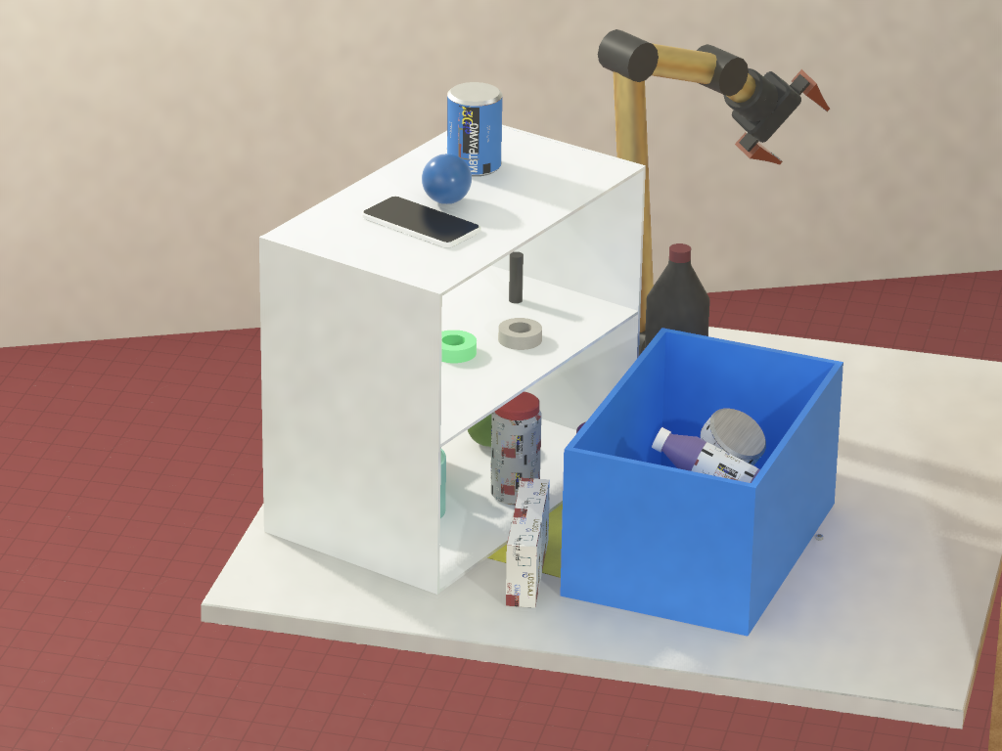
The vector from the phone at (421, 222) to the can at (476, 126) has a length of 0.19 metres.
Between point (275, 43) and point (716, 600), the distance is 2.62 metres.
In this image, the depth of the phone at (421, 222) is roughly 4.91 metres.
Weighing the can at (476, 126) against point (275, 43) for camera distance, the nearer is the can at (476, 126).
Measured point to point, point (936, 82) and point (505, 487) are 2.65 metres apart.
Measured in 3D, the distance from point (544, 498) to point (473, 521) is 0.16 metres.
